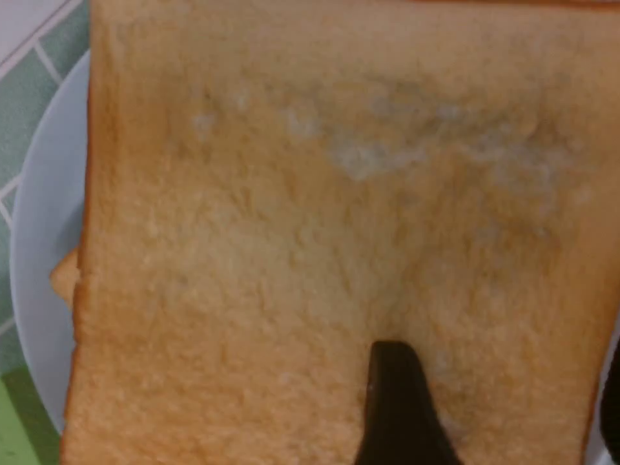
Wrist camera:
point 123,103 camera distance - 111 millimetres.
point 612,256 depth value - 115 millimetres.
Distance (point 612,256, point 39,372) - 168 millimetres.
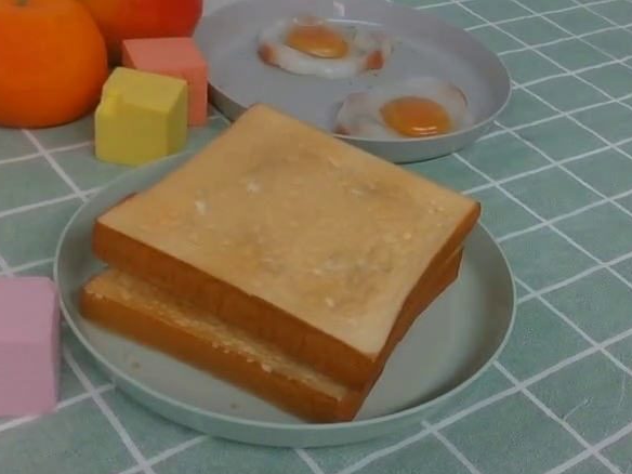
point 24,222 camera distance - 461 millimetres.
point 316,320 depth value - 350 millimetres.
Distance (point 316,320, point 24,222) - 177 millimetres.
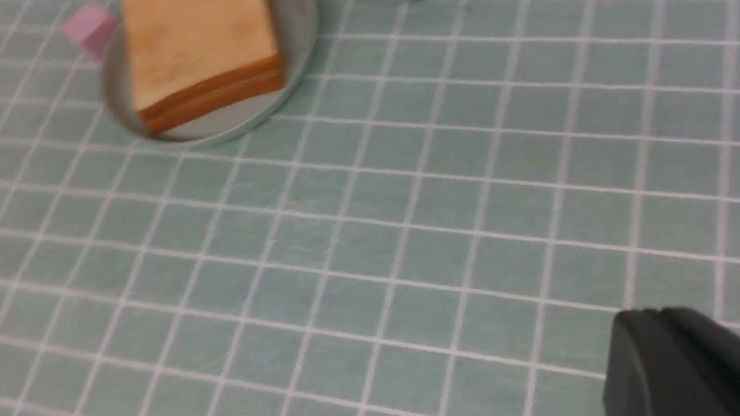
point 251,205 camera distance - 506 millimetres.
point 132,343 depth value - 480 millimetres.
Distance (point 362,160, point 586,398) - 221 millimetres.
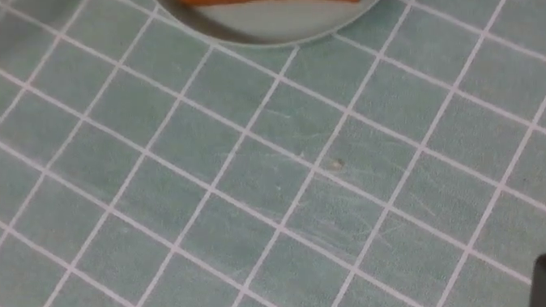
point 352,140 camera distance - 430 millimetres.
point 365,273 depth value - 405 millimetres.
Distance (point 365,273, point 76,306) - 168 millimetres.
